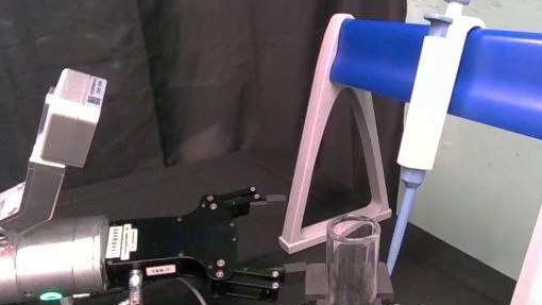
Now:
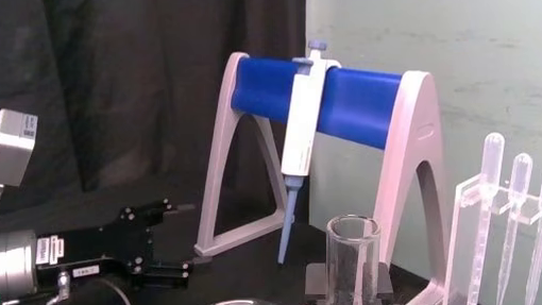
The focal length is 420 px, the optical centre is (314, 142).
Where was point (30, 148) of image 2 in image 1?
[93, 120]
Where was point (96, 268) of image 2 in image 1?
[172, 267]
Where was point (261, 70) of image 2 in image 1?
[370, 34]
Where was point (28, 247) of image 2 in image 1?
[97, 237]
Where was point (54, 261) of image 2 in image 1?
[126, 256]
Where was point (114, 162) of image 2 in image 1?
[196, 136]
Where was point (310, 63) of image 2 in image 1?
[449, 20]
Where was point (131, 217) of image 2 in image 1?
[213, 206]
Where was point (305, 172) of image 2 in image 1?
[429, 166]
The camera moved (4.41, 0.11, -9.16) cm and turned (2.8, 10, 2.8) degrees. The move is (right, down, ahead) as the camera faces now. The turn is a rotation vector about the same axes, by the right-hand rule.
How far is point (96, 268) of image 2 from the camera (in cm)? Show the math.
In image 1: (172, 267)
Lens distortion: small
Corrected for the turn = (172, 267) rotated by (-2.8, -10, -2.8) degrees = (89, 310)
Shift in y = 310 - 268 = 42 px
Pixels from centre = 310 - 142 = 168 px
Depth = (focal length × move down - pixels from centre × move ahead) / shift = (420 × 0.11 - 168 × (-9.16)) / 42 = (46.2 - (-1538.88)) / 42 = 1585.08 / 42 = 37.7 cm
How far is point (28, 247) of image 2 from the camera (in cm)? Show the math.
In image 1: (97, 237)
Lens distortion: small
Corrected for the turn = (97, 237) rotated by (-2.8, -10, -2.8) degrees = (-4, 285)
Shift in y = 285 - 247 = 38 px
Pixels from centre = 285 - 142 = 143 px
Depth = (focal length × move down - pixels from centre × move ahead) / shift = (420 × 0.11 - 143 × (-9.16)) / 38 = (46.2 - (-1309.88)) / 38 = 1356.08 / 38 = 35.7 cm
